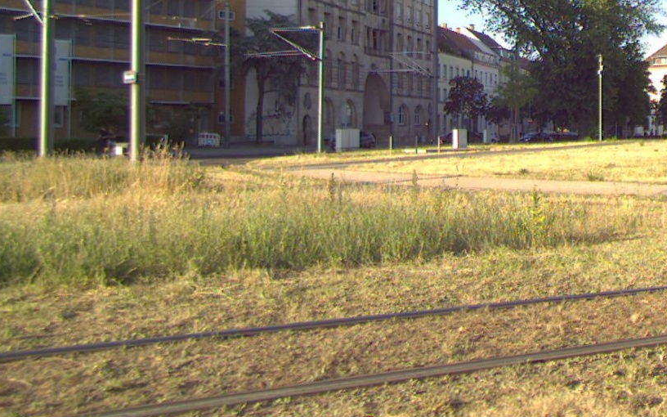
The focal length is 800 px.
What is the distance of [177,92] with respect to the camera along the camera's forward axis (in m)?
73.7

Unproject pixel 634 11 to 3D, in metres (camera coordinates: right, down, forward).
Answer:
(25.90, -16.29, 65.37)

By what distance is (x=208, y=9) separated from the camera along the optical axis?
7455 cm

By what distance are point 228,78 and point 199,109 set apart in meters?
4.27

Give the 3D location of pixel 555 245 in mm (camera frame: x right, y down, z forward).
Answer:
(2606, 446, 9294)

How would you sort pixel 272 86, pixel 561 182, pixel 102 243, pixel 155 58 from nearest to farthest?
pixel 102 243
pixel 561 182
pixel 155 58
pixel 272 86

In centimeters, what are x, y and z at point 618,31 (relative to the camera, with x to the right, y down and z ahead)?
(2539, -1507, 6807)

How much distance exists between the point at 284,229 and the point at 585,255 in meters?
3.65

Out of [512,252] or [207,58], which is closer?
[512,252]

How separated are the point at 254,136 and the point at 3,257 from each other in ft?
220

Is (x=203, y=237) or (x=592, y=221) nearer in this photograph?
(x=203, y=237)

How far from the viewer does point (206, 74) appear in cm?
7515

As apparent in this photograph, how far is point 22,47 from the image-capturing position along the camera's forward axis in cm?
6424

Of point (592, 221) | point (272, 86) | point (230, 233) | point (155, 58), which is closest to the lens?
point (230, 233)

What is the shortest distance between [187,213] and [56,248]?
72.5 inches

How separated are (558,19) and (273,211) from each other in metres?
56.5

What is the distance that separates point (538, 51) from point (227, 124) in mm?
29433

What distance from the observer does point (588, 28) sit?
2404 inches

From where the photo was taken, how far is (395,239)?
9.15 meters

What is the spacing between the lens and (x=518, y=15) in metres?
63.5

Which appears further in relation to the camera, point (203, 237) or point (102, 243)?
point (203, 237)

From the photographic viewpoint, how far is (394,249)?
354 inches

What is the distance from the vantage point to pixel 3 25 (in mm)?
64687
